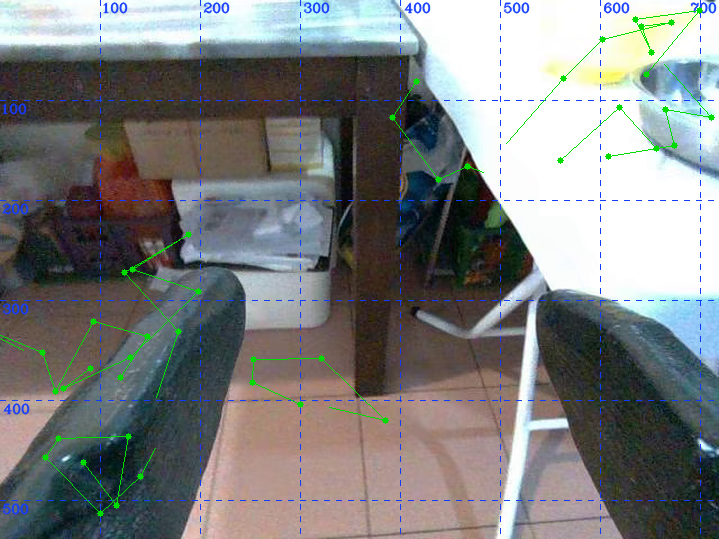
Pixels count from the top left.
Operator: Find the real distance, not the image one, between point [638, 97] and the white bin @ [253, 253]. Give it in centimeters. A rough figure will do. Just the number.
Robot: 77
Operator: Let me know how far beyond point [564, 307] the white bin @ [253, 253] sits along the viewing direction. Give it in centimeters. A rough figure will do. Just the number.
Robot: 84
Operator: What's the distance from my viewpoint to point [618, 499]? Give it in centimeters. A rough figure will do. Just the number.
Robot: 7
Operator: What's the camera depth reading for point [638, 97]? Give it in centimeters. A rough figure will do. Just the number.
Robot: 29
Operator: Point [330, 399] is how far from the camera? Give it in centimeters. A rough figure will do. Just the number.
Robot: 97
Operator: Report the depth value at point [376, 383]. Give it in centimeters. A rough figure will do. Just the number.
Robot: 96
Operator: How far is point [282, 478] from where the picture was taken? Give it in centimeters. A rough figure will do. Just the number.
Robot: 84
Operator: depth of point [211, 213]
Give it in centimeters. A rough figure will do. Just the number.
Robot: 101
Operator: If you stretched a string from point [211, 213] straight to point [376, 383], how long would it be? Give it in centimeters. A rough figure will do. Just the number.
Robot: 52
